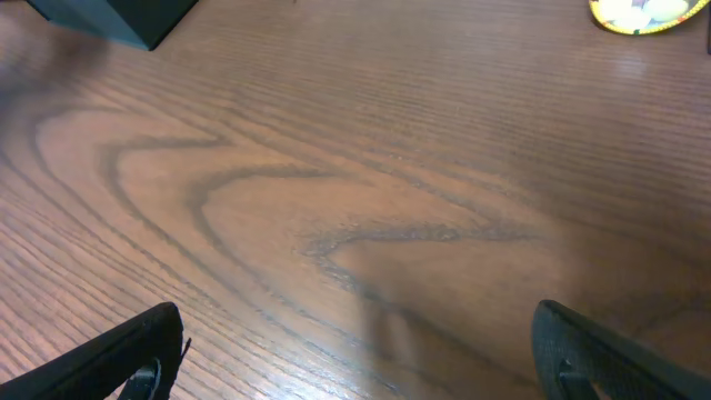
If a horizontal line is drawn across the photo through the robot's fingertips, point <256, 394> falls below it.
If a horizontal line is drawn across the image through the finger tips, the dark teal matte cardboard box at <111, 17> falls above it.
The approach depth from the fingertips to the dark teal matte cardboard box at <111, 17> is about 0.260m.
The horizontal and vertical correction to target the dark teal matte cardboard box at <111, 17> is 0.202m left and 0.085m up.
